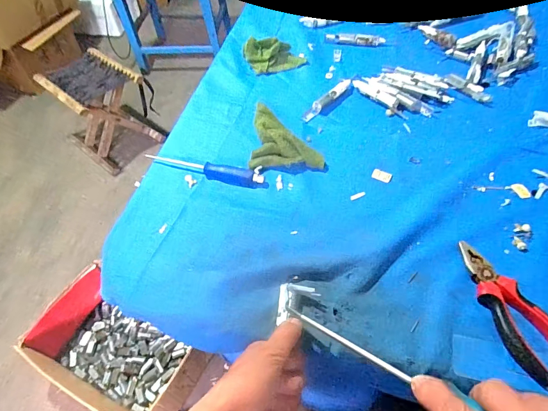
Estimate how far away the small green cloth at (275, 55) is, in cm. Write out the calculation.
Edges: (243, 57), (306, 59)
Physical span across the view ≈ 12.1 cm
Span in the image = √((306 − 243)² + (59 − 57)²) = 63 px
Focal length ≈ 360 px
Distance from the camera = focal length × physical span / span in the image = 360 × 12.1 / 63 = 69.1 cm
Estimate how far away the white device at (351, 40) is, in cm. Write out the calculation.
Edges: (325, 37), (385, 42)
Physical span across the view ≈ 12.5 cm
Span in the image = √((385 − 325)² + (42 − 37)²) = 60 px
Distance from the camera = focal length × physical span / span in the image = 360 × 12.5 / 60 = 75.0 cm
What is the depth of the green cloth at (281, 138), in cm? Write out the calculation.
Edges: (248, 164), (326, 164)
Physical span across the view ≈ 12.0 cm
Span in the image = 326 − 248 = 78 px
Distance from the camera = focal length × physical span / span in the image = 360 × 12.0 / 78 = 55.4 cm
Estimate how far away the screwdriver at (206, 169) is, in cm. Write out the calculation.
Edges: (146, 157), (263, 176)
Physical span across the view ≈ 17.4 cm
Span in the image = √((263 − 146)² + (176 − 157)²) = 119 px
Distance from the camera = focal length × physical span / span in the image = 360 × 17.4 / 119 = 52.6 cm
